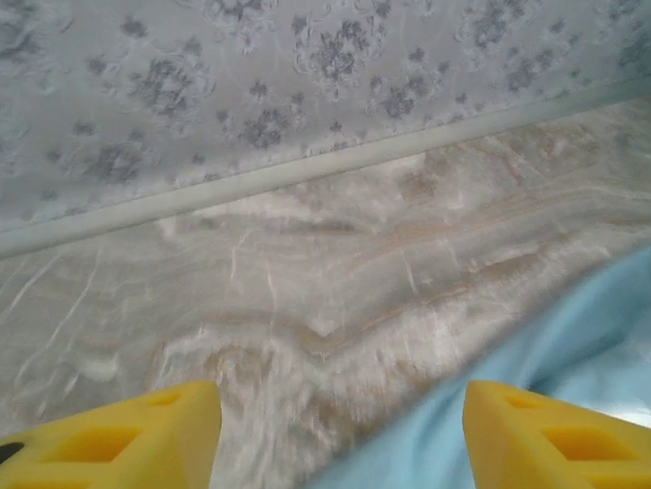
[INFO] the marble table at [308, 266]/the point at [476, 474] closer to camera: the point at [476, 474]
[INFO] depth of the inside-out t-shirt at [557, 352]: 29.9 centimetres
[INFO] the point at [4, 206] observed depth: 32.1 centimetres
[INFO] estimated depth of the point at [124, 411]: 7.5 centimetres
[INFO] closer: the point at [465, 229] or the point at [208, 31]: the point at [208, 31]
